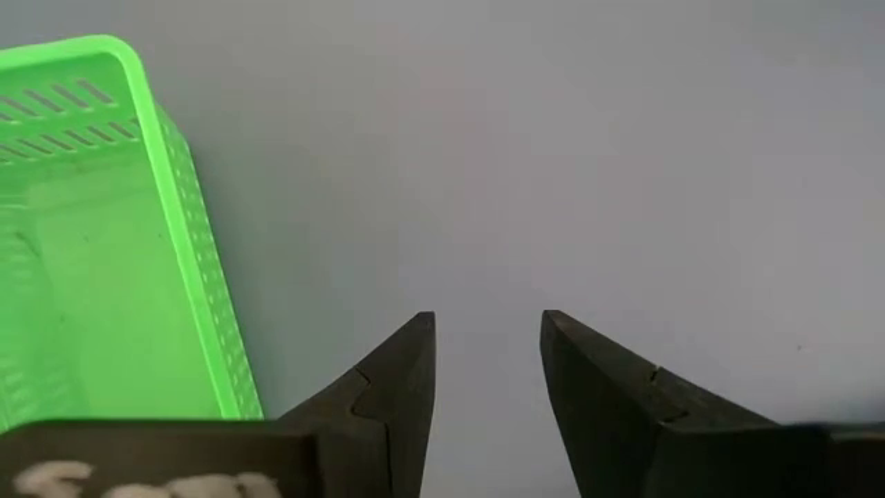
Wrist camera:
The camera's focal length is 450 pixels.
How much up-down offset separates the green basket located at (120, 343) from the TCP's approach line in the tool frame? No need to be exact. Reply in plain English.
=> In the end effector frame, the vertical misalignment between the approach axis and the green basket is 3 cm down.
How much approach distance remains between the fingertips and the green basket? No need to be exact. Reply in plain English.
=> In the pointing direction, the distance still to close between the jaws and the green basket is 4 cm.
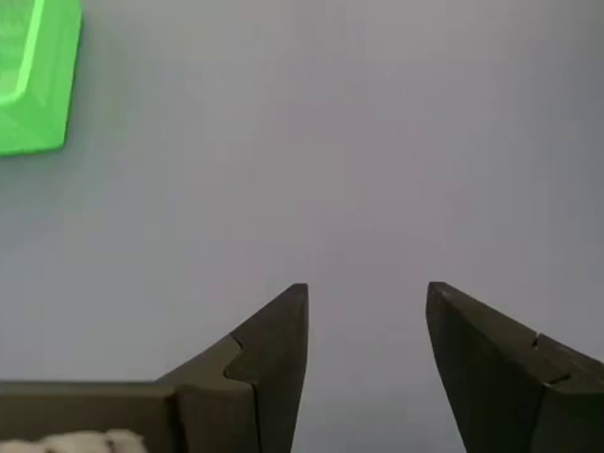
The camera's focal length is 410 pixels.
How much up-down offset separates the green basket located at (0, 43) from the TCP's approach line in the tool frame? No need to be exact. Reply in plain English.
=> In the end effector frame, the vertical misalignment between the approach axis and the green basket is 8 cm up.
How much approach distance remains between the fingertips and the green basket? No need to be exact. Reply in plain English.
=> In the pointing direction, the distance still to close between the jaws and the green basket is 21 cm.
